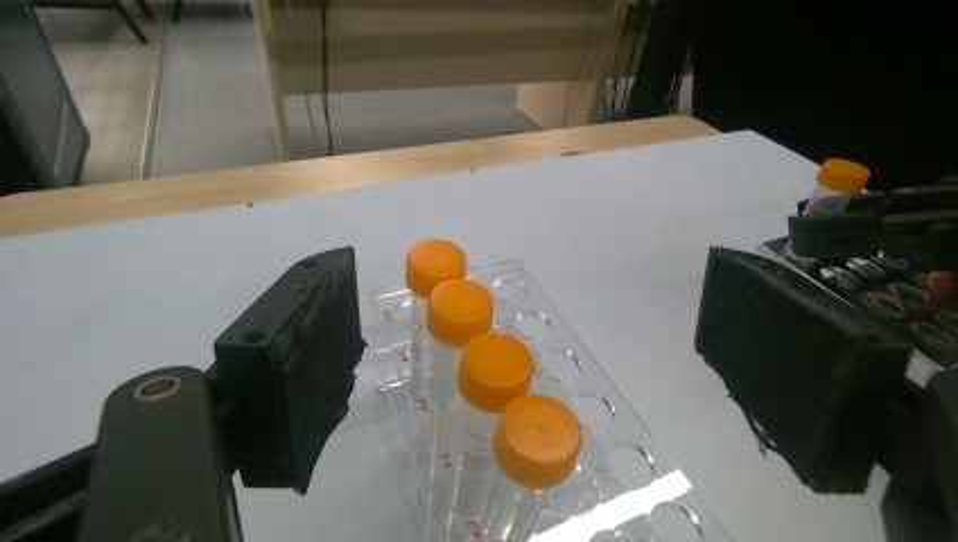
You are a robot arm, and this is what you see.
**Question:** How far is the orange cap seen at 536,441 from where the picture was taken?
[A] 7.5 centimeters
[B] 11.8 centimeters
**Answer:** B

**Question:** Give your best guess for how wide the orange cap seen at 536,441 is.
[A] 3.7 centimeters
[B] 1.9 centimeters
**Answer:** B

